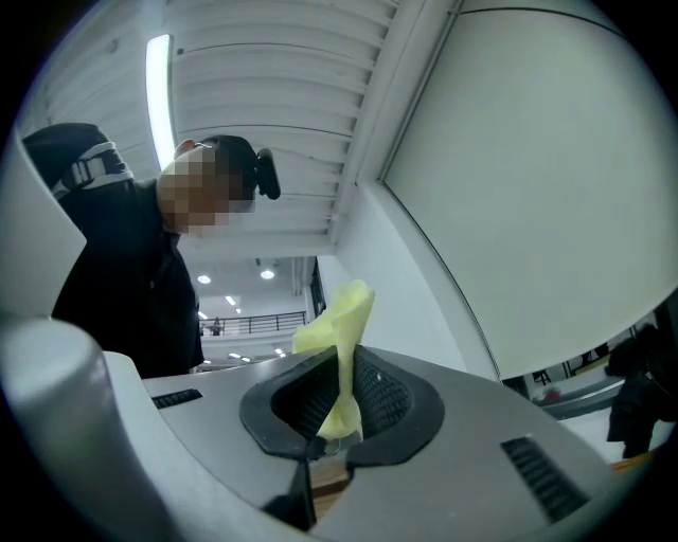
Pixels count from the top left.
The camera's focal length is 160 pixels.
**Question:** Distance from camera to pixel 356,245 minus distance to the cloth located at 348,320: what is it?
**Answer:** about 1.6 m

**Question:** Tell me how far into the scene pixel 298,145 sits, measured from the camera.
**Answer:** about 1.3 m

**Question:** How far away from the viewer does pixel 271,234 sit?
**Answer:** about 2.1 m

**Question:** Roughly how far is pixel 356,245 from pixel 284,347 in the actual scene?
**Answer:** about 6.7 m

**Question:** Let me check the distance from pixel 478,161 to the cloth located at 348,320.
**Answer:** about 1.1 m

